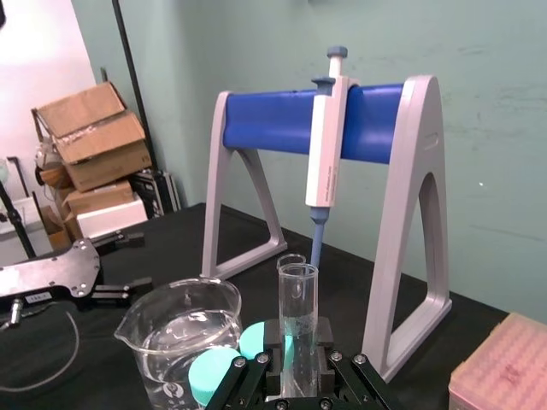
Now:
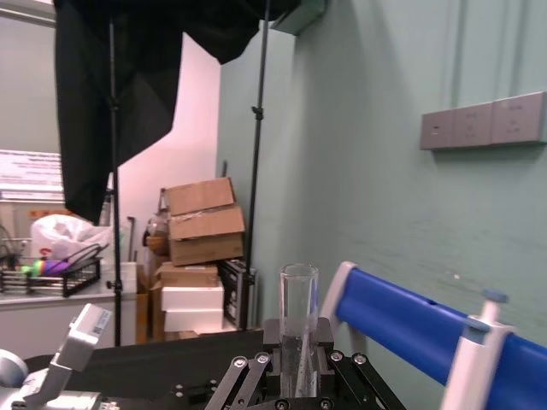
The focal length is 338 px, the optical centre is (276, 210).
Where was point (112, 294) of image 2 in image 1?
[11, 227]
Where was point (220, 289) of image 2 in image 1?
[138, 202]
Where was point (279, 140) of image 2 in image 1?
[151, 23]
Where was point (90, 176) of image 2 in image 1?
out of view
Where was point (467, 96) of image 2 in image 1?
out of view
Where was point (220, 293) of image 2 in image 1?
[140, 205]
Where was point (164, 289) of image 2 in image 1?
[78, 217]
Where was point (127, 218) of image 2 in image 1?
[7, 158]
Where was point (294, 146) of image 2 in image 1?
[169, 25]
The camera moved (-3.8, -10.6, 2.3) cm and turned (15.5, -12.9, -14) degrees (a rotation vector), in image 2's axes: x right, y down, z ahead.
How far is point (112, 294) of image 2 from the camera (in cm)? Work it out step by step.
In image 1: (11, 227)
Lens distortion: small
Without the rotation = (11, 227) rotated by (-15.5, 12.9, 14) degrees = (105, 262)
Shift in y = 262 - 294 = -32 px
Pixels from centre = 262 - 210 = 52 px
Depth = (focal length × move down - pixels from centre × move ahead) / shift = (338 × (-10.6) - 52 × 2.3) / (-32) = (-3582.8 - 119.6) / (-32) = -3702.4 / (-32) = 115.7 cm
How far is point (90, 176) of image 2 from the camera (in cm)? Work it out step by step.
In image 1: out of view, so can't triangulate
Estimated depth ≈ 106.0 cm
